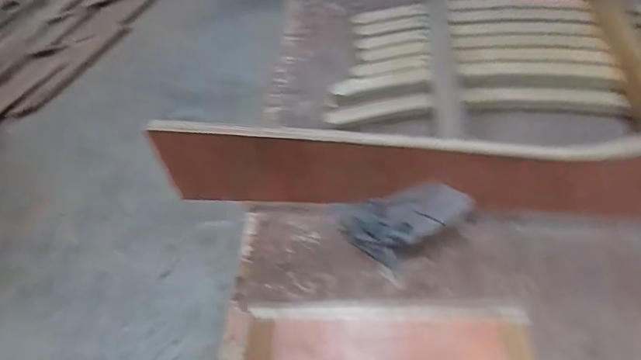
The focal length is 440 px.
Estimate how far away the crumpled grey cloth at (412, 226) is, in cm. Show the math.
Edges: (362, 251), (447, 185)
Real span ≈ 16.3 cm
Span in the image = √((447 − 362)² + (251 − 185)²) = 108 px
Depth = focal length × real span / span in the image = 440 × 16.3 / 108 = 66.4 cm
